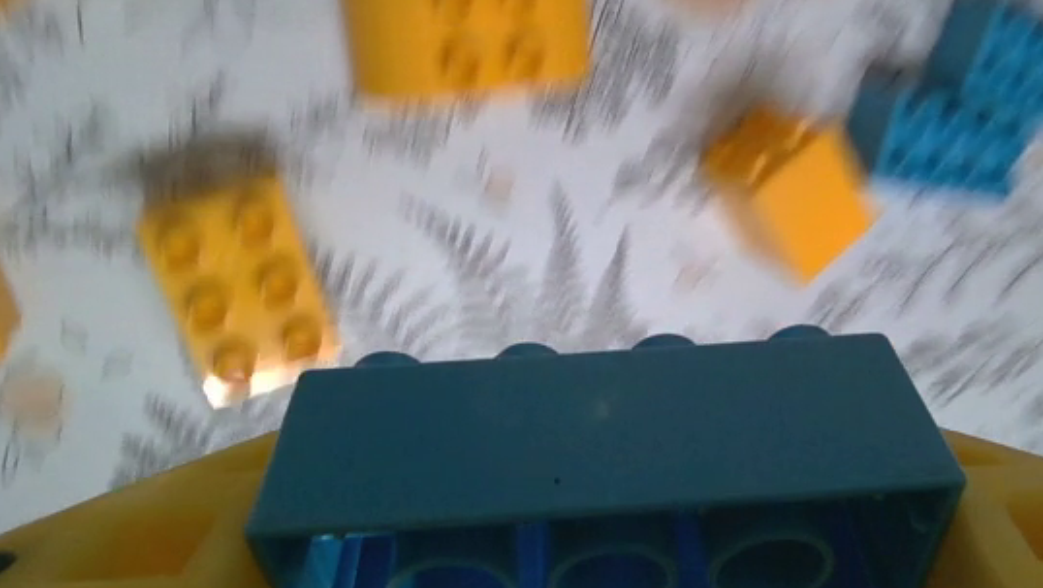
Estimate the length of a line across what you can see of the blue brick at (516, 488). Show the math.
True size ≈ 6.4 cm
Opposite edges: (262, 488), (960, 488)
Size in pixels = 960 - 262 = 698 px
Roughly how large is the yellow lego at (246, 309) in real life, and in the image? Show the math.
True size ≈ 5.0 cm
Opposite edges: (204, 195), (275, 386)
Size in pixels = √((275 - 204)² + (386 - 195)²) = 204 px
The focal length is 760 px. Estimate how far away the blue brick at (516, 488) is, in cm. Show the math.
Distance from the camera = focal length · true size / size in pixels = 760 · 6.4 / 698 = 7.0 cm
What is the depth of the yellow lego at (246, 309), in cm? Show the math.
Distance from the camera = focal length · true size / size in pixels = 760 · 5.0 / 204 = 18.6 cm
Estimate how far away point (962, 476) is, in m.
0.068
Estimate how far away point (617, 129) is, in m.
0.223
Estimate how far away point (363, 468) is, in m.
0.069
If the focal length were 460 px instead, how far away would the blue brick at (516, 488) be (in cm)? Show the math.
Distance from the camera = focal length · true size / size in pixels = 460 · 6.4 / 698 = 4.2 cm
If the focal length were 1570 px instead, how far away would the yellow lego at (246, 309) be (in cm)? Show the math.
Distance from the camera = focal length · true size / size in pixels = 1570 · 5.0 / 204 = 38.5 cm
